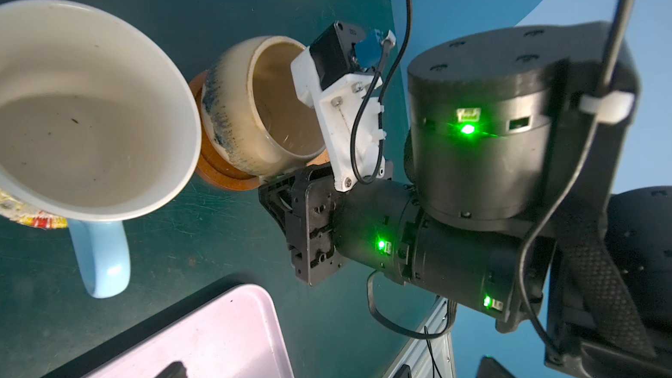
Operator: In the direction the gripper is pointing, how far off is the light blue cup located at (71, 107)?
Robot: 135 mm.
Operator: how far is the dark-brown wooden coaster located at (219, 178) in front of gripper along the direction its pointing
Robot: 186 mm.
Operator: Operator question: how far should I jog the arm left/right and up/down to center on the light blue cup located at (71, 107)?
Robot: Left 166 mm, up 57 mm.
Operator: Exercise: find the lateral displacement from the fingertips to the dark-brown wooden coaster located at (219, 178).
Robot: Left 100 mm.
